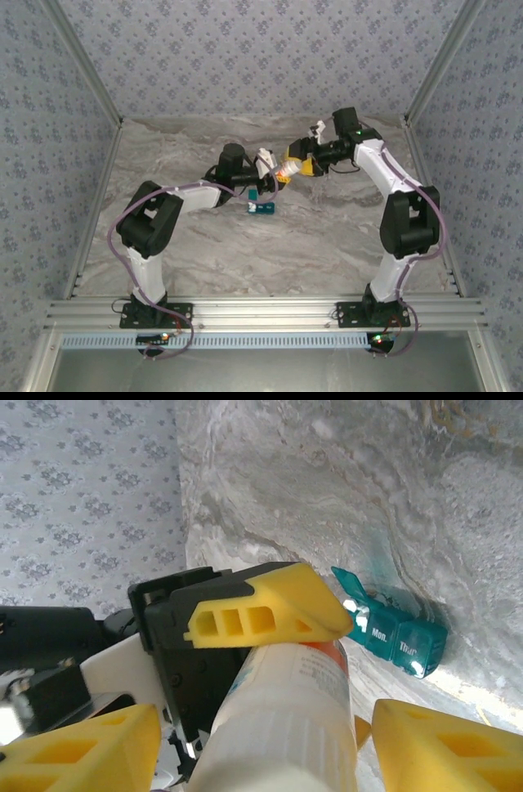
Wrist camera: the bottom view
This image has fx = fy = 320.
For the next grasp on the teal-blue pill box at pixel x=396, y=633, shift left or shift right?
Right.
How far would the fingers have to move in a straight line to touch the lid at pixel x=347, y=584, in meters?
0.192 metres.
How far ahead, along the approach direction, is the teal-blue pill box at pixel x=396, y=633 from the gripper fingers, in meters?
0.144 metres.
